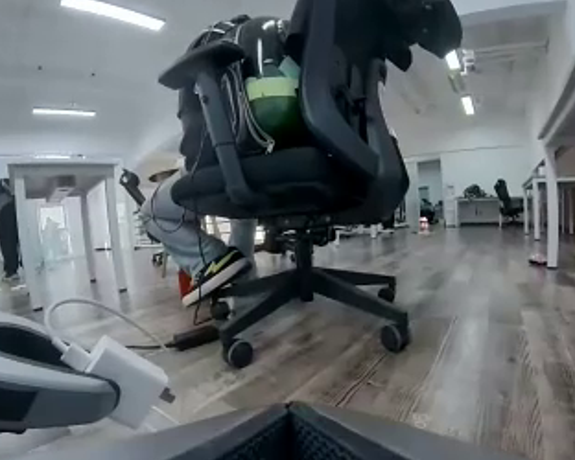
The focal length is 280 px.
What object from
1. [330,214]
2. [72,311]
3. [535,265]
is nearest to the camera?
[330,214]

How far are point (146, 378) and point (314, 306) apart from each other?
2.800 feet

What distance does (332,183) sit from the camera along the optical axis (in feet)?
1.827

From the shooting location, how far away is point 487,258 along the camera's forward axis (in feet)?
5.457

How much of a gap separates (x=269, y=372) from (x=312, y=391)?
0.383 feet

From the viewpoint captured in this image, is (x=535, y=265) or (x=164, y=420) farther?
(x=535, y=265)

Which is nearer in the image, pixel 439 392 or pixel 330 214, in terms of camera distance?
pixel 439 392

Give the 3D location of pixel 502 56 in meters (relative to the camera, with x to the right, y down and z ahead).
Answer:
(3.270, -2.829, 3.364)

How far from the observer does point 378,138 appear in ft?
1.971

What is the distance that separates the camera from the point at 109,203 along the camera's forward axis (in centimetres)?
149.5

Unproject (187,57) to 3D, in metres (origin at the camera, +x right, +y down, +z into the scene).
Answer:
(-0.235, -0.410, 0.596)

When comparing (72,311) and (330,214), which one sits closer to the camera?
(330,214)

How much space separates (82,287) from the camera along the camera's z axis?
1.659 m

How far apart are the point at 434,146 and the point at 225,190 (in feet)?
19.184

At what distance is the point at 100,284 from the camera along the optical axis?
5.773 feet

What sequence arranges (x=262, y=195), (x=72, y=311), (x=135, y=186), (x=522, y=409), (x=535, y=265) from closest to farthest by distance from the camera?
(x=522, y=409)
(x=262, y=195)
(x=72, y=311)
(x=535, y=265)
(x=135, y=186)

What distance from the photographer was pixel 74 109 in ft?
14.849

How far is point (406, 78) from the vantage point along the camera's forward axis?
4.858 meters

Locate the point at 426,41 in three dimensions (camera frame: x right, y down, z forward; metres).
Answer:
(0.363, -0.516, 0.635)

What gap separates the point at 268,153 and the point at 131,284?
5.220 feet

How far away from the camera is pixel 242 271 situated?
0.914 metres

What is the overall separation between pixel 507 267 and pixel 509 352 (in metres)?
1.133

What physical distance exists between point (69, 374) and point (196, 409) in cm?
36.9
